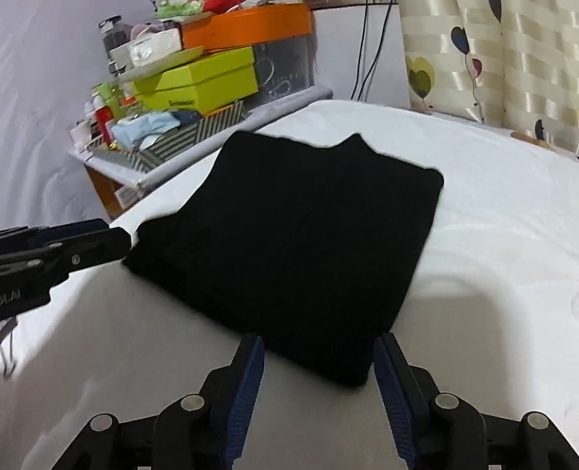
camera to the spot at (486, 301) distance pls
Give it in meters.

Estimated at 0.167 meters.

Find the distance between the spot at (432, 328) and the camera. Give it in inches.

Somewhere near 6.4 inches.

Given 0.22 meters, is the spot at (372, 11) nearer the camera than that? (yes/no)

No

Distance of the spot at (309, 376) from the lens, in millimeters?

Roughly 154 millimeters.

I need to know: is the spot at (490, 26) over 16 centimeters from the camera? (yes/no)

Yes

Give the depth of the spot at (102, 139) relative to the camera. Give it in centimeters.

Approximately 62.6 centimeters.

